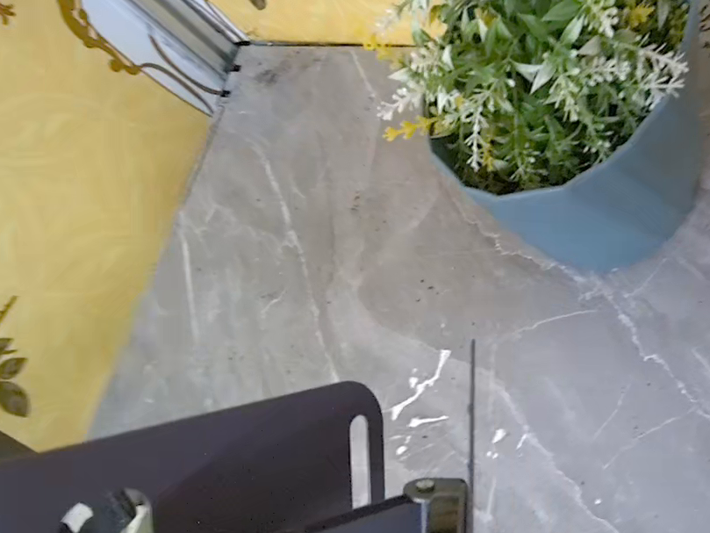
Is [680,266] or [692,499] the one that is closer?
[692,499]

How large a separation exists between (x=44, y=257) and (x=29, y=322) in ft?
0.21

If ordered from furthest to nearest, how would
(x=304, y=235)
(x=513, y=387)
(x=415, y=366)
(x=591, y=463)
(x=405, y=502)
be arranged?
(x=304, y=235), (x=415, y=366), (x=513, y=387), (x=591, y=463), (x=405, y=502)

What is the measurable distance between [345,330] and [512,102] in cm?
24.3

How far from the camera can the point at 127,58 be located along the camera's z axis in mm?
692

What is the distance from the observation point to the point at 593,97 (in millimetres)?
262

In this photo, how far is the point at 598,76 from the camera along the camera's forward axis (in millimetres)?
252

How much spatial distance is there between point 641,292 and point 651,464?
0.318 ft

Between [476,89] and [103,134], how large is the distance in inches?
20.33

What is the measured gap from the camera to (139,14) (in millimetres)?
689

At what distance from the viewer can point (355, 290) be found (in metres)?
0.48

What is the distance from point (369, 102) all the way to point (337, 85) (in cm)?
4.9

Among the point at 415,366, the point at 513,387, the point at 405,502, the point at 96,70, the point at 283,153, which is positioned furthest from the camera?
the point at 96,70

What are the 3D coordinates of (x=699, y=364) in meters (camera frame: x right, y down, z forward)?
(0.193, 0.050, 0.300)

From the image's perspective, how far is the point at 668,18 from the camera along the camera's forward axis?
0.25 m

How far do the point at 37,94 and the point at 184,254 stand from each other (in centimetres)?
18.6

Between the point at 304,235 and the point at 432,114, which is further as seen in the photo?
the point at 304,235

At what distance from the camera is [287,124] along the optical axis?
2.014 ft

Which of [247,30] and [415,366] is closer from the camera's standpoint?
[415,366]

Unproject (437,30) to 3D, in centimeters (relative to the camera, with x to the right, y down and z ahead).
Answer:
(4.1, -9.8, 28.7)

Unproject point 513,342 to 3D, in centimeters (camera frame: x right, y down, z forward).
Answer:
(10.6, 4.6, 37.6)

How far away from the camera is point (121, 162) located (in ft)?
2.29

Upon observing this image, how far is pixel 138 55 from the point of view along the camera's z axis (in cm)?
69.7
